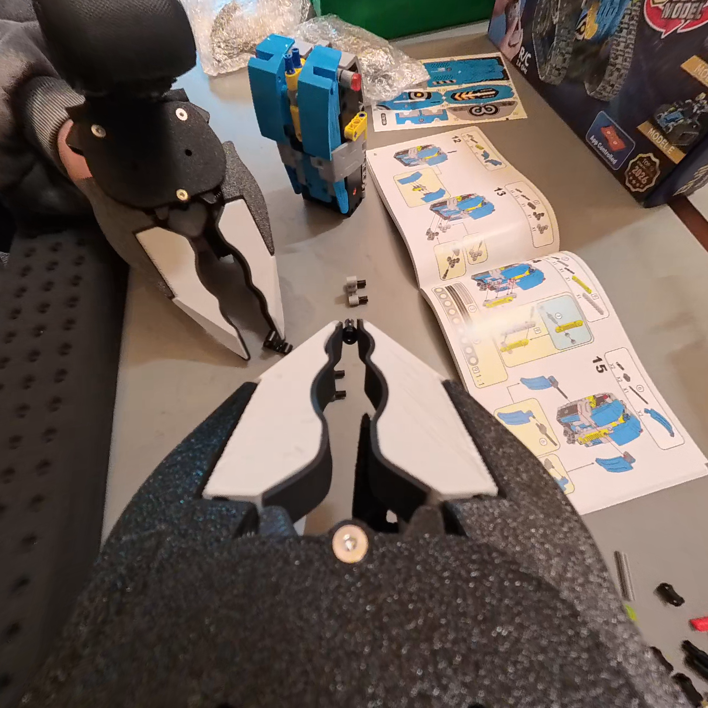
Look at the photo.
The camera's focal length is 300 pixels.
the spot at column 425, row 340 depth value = 23.7 centimetres
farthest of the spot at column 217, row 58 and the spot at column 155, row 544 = the spot at column 217, row 58
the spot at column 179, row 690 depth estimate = 3.7 centimetres
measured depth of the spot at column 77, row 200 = 27.4 centimetres
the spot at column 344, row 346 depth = 23.8 centimetres
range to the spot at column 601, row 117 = 28.2 centimetres
